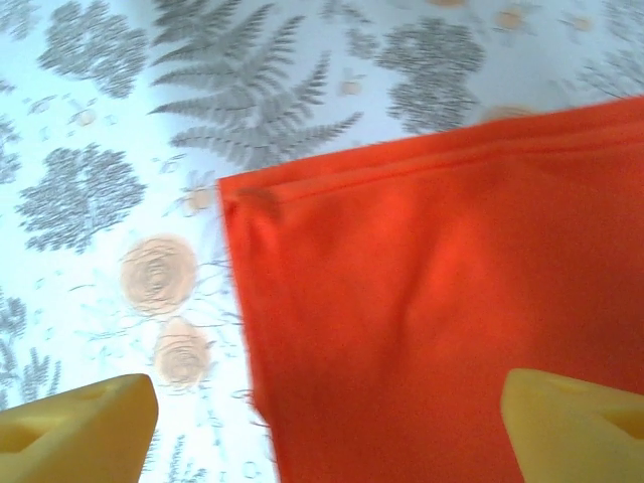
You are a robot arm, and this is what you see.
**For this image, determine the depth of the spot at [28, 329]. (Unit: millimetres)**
That's 179 mm.

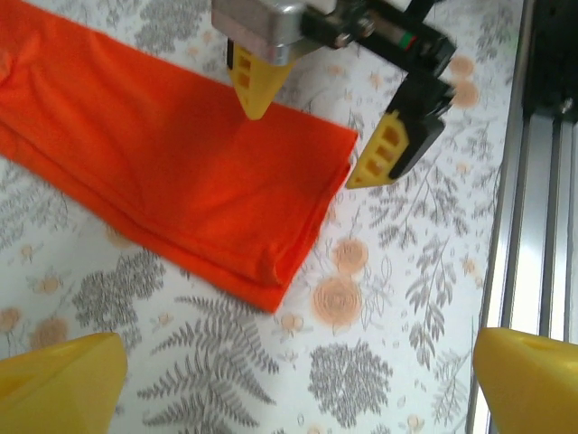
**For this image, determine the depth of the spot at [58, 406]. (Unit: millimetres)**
That's 70 mm.

